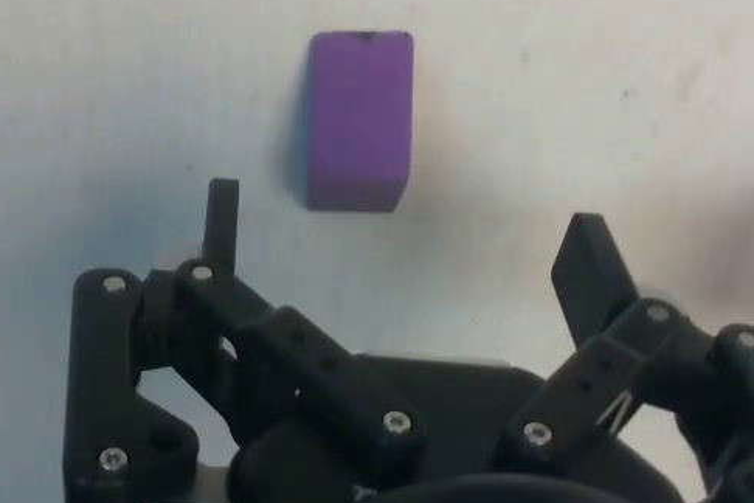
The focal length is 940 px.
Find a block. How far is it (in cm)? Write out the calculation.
Position in the image: (359, 117)
Opposite edges: (353, 211), (358, 31)
Span in the image = sqrt((358 - 353)^2 + (211 - 31)^2) = 180 px
True span: about 5.6 cm
Distance = focal length * true span / span in the image = 940 * 5.6 / 180 = 29.2 cm
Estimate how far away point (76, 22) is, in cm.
27.1
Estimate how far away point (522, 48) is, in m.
0.274
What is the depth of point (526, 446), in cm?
13.2
